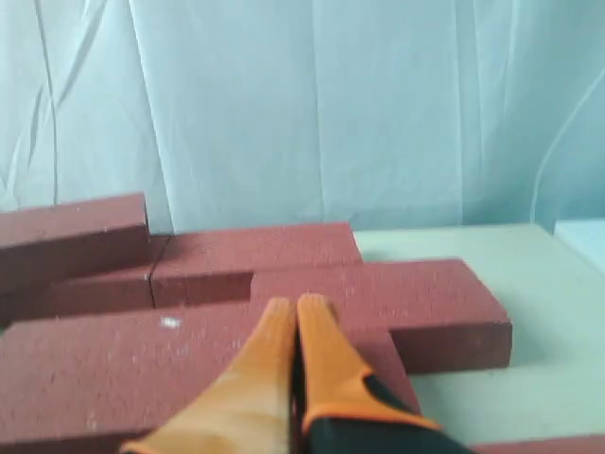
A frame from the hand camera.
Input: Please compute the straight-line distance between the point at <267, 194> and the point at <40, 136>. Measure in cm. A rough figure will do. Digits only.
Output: 36
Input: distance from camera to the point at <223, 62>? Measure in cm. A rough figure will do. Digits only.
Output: 67
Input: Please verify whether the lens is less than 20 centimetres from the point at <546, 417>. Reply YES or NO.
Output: NO
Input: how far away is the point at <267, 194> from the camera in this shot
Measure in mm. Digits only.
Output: 745
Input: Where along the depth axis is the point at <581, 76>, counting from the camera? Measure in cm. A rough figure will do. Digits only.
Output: 66
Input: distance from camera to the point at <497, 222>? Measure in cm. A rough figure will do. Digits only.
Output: 75
